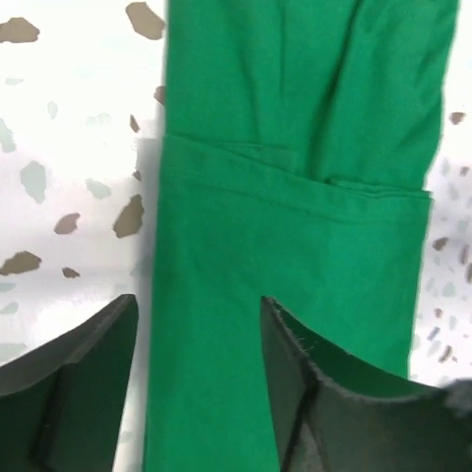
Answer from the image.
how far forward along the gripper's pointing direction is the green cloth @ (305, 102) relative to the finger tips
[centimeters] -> It's 14.3 cm.
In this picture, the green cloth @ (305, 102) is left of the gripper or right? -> Pretty sure it's right.
